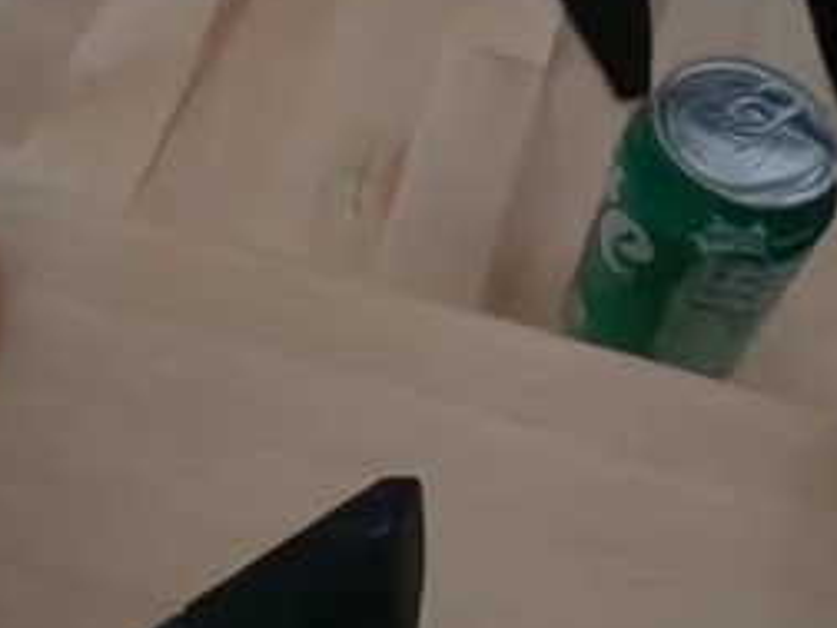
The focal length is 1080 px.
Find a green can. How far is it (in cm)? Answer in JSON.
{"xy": [715, 217], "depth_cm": 29.1}
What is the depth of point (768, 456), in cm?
22.1
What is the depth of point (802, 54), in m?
0.49
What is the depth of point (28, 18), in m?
0.42
